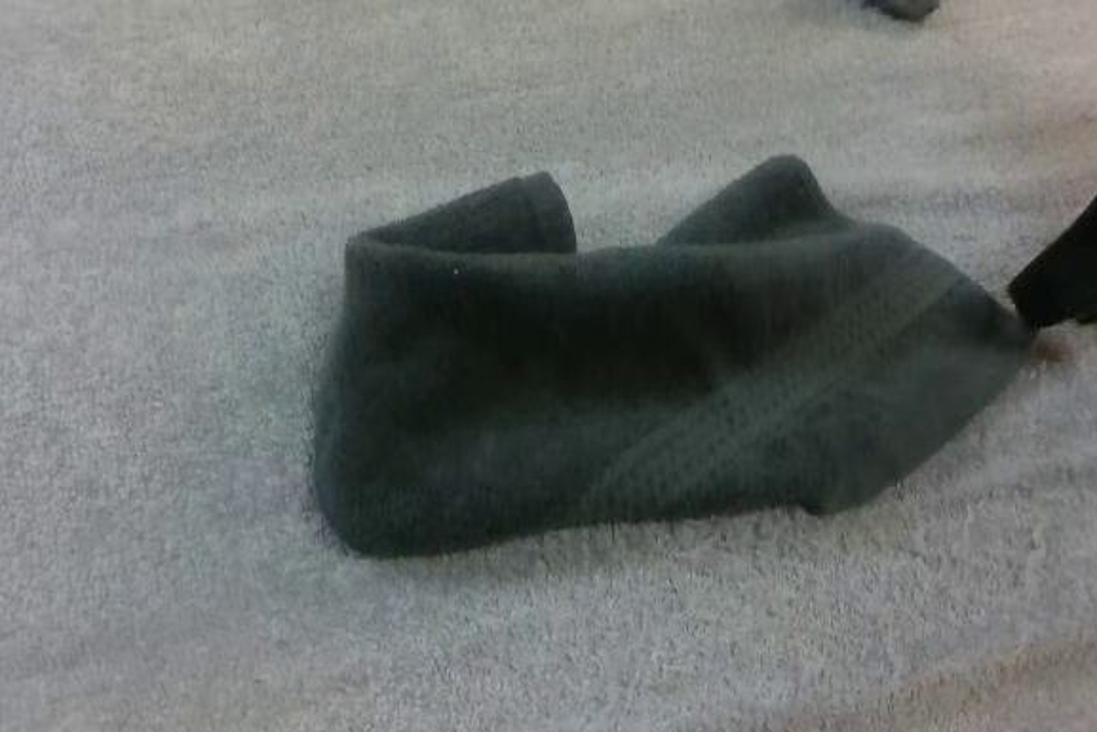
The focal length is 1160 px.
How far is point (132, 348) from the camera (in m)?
0.318
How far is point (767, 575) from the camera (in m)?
0.327
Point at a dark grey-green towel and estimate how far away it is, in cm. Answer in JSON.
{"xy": [628, 381], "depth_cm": 33.8}
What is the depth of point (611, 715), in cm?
29.6
